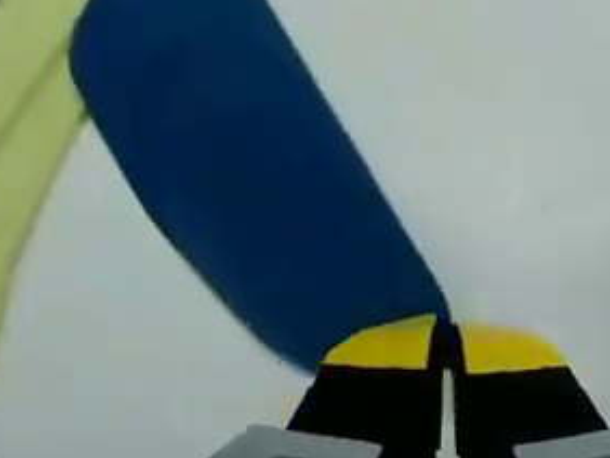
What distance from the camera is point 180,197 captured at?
22.7cm

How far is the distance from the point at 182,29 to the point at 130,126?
68 mm

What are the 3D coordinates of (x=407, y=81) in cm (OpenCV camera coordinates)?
(5.0, -7.4, 21.7)

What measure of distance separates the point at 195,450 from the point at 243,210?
117 mm

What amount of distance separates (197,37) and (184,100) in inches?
1.69

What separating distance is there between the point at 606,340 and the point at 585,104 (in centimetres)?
11.9

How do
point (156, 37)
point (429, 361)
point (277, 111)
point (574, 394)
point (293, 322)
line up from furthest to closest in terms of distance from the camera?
point (156, 37) > point (277, 111) > point (293, 322) > point (429, 361) > point (574, 394)

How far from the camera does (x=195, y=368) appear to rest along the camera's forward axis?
203 millimetres

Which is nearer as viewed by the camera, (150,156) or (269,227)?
(269,227)

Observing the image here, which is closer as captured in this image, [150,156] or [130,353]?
[130,353]

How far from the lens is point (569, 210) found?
18.1cm

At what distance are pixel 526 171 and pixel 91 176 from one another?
0.232m

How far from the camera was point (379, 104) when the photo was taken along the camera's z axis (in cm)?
21.7

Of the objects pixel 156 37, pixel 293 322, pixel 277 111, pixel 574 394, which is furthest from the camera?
pixel 156 37

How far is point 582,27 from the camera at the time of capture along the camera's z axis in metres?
0.202

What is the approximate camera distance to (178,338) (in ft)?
0.685

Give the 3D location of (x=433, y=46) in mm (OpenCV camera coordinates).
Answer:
(66, -96, 219)

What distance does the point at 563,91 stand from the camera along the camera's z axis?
19.6 cm

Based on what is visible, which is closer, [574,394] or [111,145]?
[574,394]

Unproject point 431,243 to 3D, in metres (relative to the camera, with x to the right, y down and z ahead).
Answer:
(0.054, 0.007, 0.193)

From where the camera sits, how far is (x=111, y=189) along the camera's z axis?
0.240 m

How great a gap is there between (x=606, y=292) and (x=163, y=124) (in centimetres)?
23.5

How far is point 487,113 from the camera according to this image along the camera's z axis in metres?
0.203
